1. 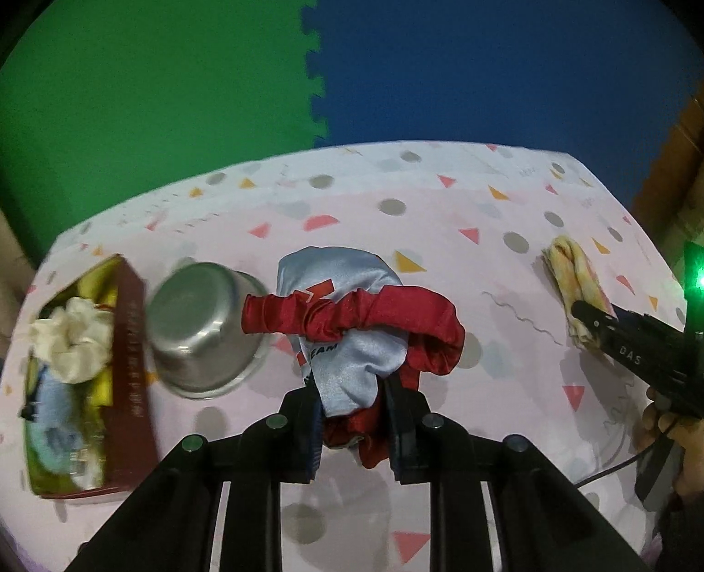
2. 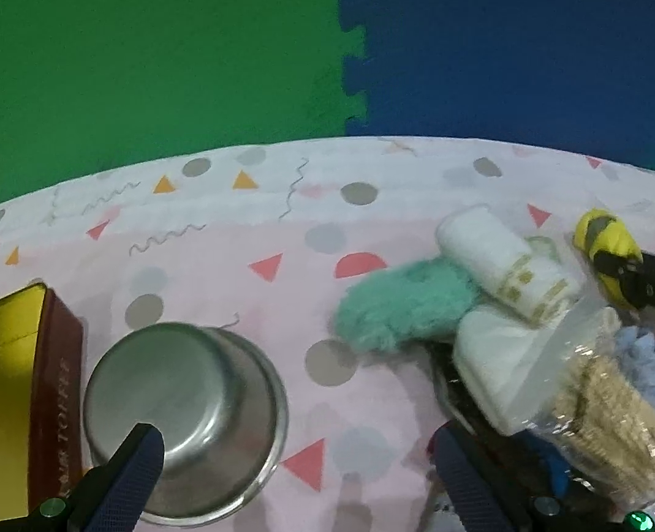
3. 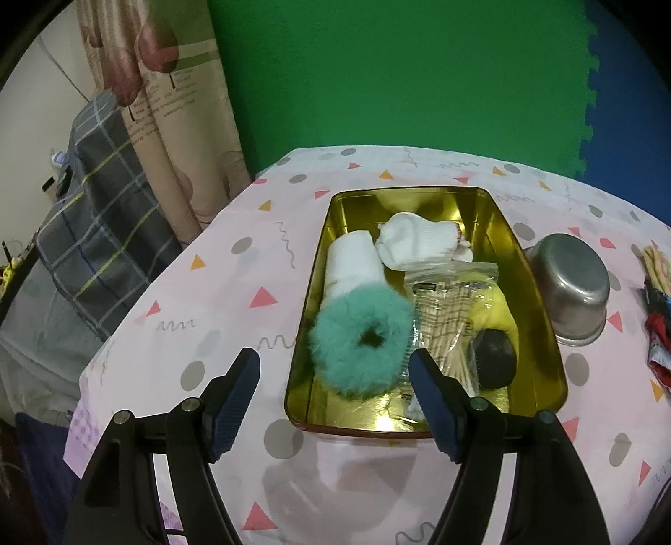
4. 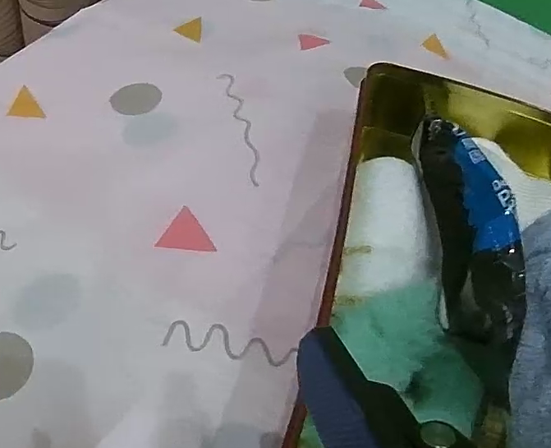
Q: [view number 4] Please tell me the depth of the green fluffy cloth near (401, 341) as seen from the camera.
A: I'd estimate 168mm.
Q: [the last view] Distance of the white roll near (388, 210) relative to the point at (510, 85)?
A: It comes to 223mm.
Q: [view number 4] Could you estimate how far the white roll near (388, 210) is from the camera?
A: It's 218mm away.
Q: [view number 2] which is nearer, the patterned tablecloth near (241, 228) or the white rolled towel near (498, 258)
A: The white rolled towel, I think.
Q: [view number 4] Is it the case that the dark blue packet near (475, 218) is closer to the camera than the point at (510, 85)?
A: yes
